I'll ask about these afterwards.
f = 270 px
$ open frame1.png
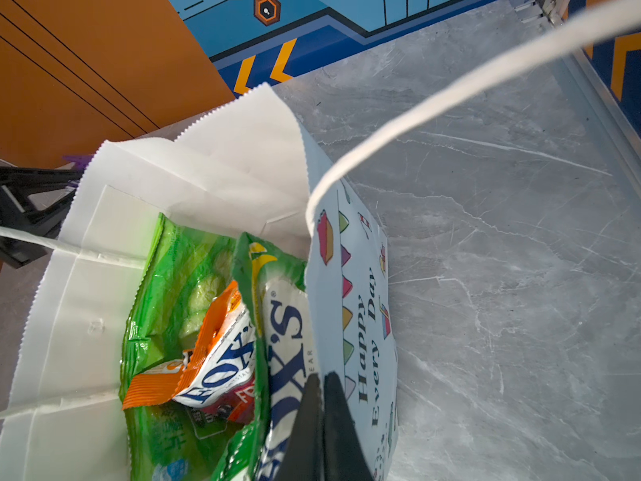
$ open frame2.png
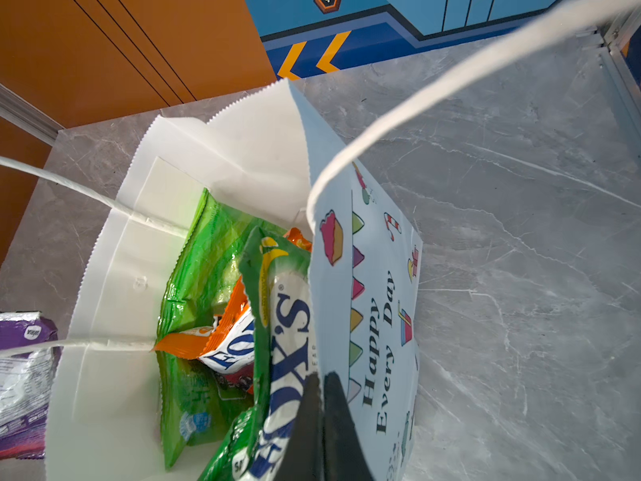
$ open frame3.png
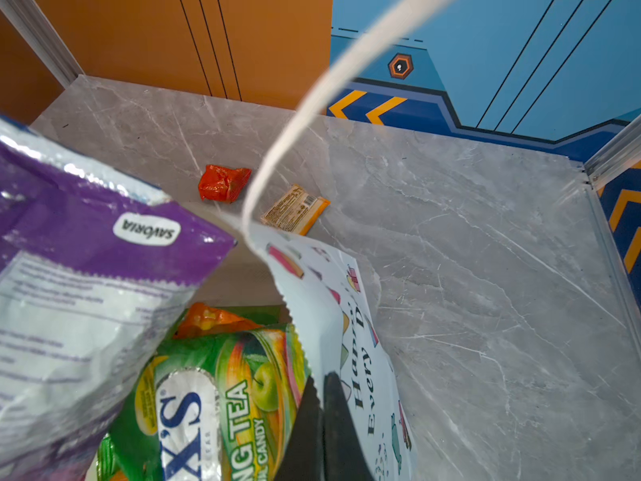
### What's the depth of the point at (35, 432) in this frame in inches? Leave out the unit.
3

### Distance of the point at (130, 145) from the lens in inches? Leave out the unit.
21

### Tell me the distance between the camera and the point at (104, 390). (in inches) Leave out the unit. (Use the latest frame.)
3

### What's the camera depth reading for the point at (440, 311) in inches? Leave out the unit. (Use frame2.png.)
13

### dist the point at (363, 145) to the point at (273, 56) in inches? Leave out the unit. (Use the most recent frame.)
9

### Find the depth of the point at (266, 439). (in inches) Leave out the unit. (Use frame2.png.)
4

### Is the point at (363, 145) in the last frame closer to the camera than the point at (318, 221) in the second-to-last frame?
no

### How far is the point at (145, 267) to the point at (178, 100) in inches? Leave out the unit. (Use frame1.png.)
19

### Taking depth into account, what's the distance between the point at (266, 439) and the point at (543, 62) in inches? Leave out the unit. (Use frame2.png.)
23

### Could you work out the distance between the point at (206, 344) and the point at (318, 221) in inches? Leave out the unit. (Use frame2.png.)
5

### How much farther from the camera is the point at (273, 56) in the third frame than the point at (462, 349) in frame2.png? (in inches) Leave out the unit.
8

